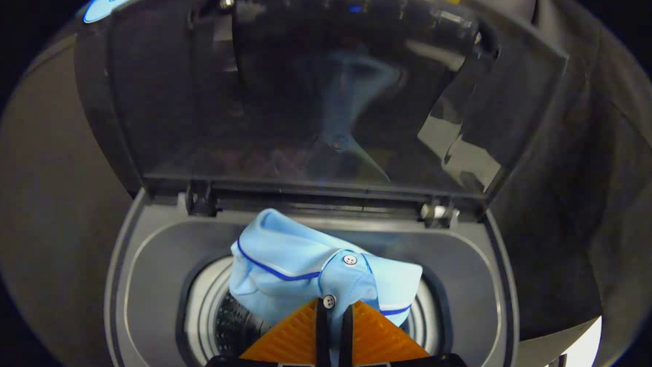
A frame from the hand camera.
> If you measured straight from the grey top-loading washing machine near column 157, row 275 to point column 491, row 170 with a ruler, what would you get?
About 36.3 centimetres
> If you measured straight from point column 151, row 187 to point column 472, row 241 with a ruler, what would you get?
About 35.8 centimetres
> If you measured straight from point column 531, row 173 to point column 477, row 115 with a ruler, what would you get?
About 55.1 centimetres
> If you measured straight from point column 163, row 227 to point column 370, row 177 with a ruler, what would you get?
About 20.2 centimetres
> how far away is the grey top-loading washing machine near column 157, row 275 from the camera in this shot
About 17.9 centimetres
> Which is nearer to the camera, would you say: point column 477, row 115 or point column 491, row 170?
Point column 477, row 115
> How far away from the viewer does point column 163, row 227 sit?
About 18.7 centimetres
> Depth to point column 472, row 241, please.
About 22.3 centimetres
